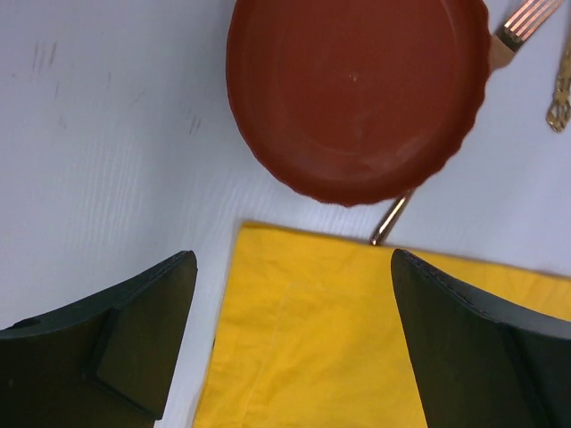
Q1. Is the pointing axis of your fingers within 30 mm of the plate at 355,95?
A1. No.

Q2. how much further forward from the gripper tips to the plate
Report lengths in mm. Tell me briefly.
A2. Approximately 136 mm.

Q3. can u tell if the fork at 528,18 is left or right of gripper
Tell me briefly.
A3. Confirmed: right.

